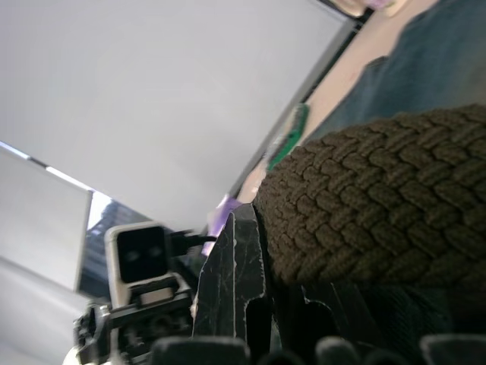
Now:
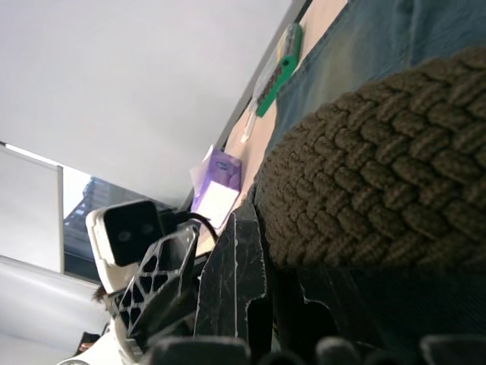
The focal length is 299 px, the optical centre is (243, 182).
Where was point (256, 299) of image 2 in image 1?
on the gripper
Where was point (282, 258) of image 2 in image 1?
on the gripper
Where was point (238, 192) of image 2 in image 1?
hidden
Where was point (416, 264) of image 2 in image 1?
on the gripper
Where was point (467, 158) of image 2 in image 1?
on the gripper
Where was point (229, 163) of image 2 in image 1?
hidden
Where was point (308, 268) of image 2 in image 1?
on the gripper
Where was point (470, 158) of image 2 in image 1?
on the gripper
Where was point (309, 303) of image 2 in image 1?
on the gripper
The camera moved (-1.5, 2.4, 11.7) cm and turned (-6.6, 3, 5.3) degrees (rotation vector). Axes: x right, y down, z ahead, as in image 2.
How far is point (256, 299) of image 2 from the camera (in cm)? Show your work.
Match in image 1: it moves with the camera, so can't triangulate
Depth by eye ≈ 5.7 cm
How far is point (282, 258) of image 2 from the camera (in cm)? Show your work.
Match in image 1: it moves with the camera, so can't triangulate
Depth by eye ≈ 6.4 cm
